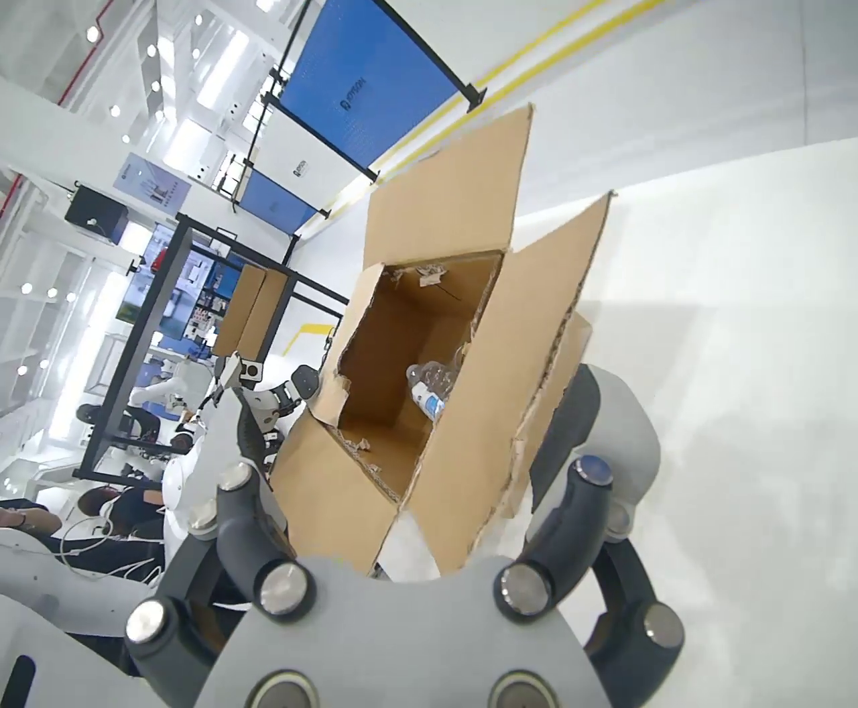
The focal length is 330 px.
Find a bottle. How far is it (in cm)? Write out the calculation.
Pixel: (430, 382)
Opposite edges: (418, 405), (436, 362)
Span in pixels = sqrt((436 - 418)^2 + (405 - 362)^2) = 47 px
Real span ≈ 6.7 cm
Depth = focal length * real span / span in pixels = 330 * 6.7 / 47 = 47.0 cm
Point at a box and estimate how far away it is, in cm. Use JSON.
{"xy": [442, 283], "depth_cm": 42.0}
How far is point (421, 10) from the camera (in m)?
1.620
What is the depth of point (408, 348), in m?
0.592
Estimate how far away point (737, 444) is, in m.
0.234
